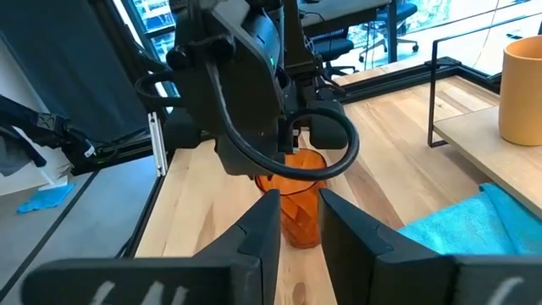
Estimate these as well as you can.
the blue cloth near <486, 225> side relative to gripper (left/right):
right
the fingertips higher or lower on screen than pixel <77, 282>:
higher
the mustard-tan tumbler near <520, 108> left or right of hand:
right
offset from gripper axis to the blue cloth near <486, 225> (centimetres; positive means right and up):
(23.4, -13.5)
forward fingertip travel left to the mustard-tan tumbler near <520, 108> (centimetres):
24.6
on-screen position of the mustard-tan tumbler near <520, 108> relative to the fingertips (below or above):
above
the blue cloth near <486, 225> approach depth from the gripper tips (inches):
6.8
